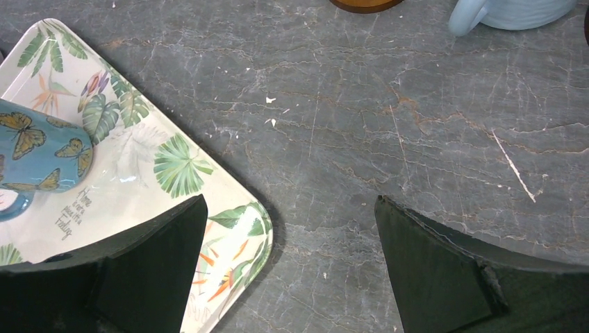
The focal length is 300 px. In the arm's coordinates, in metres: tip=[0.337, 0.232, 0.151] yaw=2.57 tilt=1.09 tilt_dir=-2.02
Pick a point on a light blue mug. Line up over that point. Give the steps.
Light blue mug: at (503, 14)
Where the gripper would land: (326, 212)
Error right in the image ≈ 0.157 m
Error up in the image ≈ 0.161 m
Image right, in the arm's axes = (cos(yaw), sin(yaw)) = (cos(2.57), sin(2.57)) = (-0.841, 0.541)
Image up, in the arm's axes = (-sin(yaw), cos(yaw)) = (-0.541, -0.841)
Move = error right × image right + error up × image up = 0.157 × (-0.841, 0.541) + 0.161 × (-0.541, -0.841) = (-0.219, -0.050) m
Goal = tip + move = (0.337, 0.232) + (-0.219, -0.050) = (0.118, 0.182) m
Length of the move = √((-0.219)² + (-0.050)²) = 0.225 m
Lined up to begin with (within 0.02 m)? 0.225 ≥ 0.02, so no
